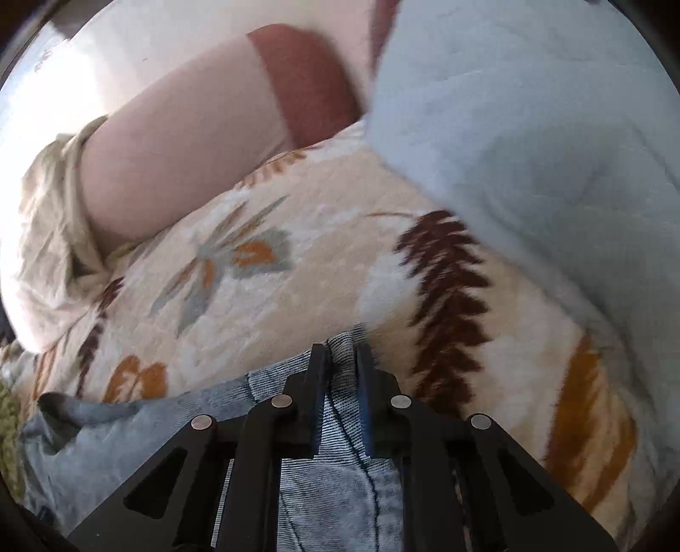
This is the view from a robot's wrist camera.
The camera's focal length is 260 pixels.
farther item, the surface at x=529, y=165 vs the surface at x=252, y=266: surface at x=252, y=266
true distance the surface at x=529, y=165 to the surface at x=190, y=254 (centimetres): 31.9
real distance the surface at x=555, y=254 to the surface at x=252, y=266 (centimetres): 23.1
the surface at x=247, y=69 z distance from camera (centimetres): 24.6
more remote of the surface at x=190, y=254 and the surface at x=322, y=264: surface at x=190, y=254
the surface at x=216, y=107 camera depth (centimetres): 25.6
